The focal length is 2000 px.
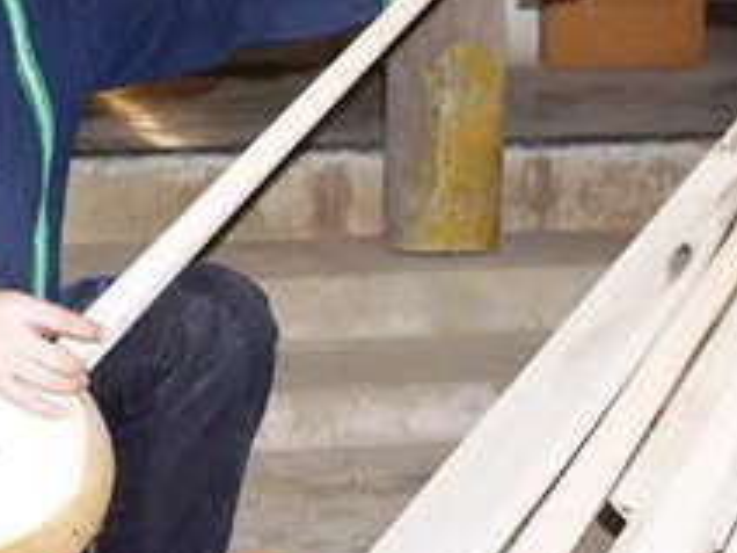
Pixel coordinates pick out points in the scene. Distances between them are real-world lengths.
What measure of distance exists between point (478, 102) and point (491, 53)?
0.12m

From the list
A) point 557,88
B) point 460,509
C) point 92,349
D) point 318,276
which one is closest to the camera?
point 92,349

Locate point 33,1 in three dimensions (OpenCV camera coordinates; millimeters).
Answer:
(-448, -368, 2642)

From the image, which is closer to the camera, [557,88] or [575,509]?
[575,509]

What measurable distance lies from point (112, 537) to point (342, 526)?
1.06 meters

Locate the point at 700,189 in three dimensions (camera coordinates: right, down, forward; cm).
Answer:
(42, -11, 257)

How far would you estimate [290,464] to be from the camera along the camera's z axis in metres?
4.08

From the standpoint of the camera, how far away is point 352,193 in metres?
5.06

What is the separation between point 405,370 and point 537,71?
3.70 metres

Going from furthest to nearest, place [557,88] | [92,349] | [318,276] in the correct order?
[557,88] → [318,276] → [92,349]

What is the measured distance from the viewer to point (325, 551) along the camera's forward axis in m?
3.56

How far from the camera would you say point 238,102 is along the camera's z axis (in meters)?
6.46

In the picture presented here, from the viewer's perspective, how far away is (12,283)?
259 centimetres

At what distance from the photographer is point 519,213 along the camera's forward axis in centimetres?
516

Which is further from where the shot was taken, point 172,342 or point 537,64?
point 537,64

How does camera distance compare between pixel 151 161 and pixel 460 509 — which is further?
pixel 151 161

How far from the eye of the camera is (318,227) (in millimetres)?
5054

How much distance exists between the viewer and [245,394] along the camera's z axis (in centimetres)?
263

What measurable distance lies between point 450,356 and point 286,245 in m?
0.68

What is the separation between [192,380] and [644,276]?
597mm

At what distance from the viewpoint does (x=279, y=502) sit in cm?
385

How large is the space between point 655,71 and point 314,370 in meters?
3.84

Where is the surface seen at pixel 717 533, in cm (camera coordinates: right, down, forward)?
(39, 29, 232)
